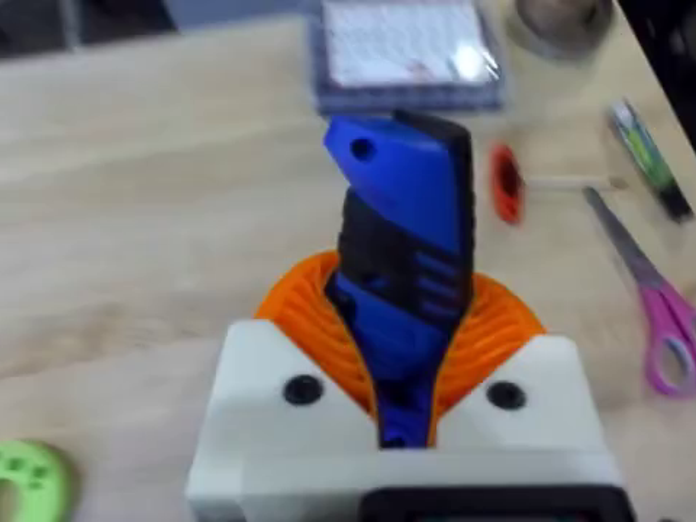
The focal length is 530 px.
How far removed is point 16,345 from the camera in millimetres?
474

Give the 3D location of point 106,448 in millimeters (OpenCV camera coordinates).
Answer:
(-189, 148, 439)

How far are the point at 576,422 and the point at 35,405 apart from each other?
0.464 metres

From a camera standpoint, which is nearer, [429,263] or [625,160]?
[429,263]

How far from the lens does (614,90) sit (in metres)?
0.577

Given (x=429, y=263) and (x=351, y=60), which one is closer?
(x=429, y=263)

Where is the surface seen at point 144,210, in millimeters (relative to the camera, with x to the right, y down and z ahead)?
(-193, -48, 525)

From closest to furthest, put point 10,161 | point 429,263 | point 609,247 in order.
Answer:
point 429,263 → point 609,247 → point 10,161

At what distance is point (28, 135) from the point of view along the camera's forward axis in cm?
56.0

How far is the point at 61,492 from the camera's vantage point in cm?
41.6

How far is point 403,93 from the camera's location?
0.536 meters

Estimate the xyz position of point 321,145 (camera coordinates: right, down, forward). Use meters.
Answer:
(-0.027, -0.119, 0.552)

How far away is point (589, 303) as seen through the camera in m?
0.479

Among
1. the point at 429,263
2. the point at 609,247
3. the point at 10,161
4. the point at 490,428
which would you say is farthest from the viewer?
the point at 10,161

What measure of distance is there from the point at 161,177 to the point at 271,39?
0.209 metres

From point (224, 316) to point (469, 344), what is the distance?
1.231 ft

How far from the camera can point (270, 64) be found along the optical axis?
597 millimetres

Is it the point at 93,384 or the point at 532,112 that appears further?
the point at 532,112

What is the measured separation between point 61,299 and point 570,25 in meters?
0.584

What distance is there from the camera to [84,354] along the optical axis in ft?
1.543

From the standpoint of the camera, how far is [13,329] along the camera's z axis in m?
0.480

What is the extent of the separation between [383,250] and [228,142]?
0.437 meters

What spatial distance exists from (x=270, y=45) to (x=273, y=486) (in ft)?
1.939
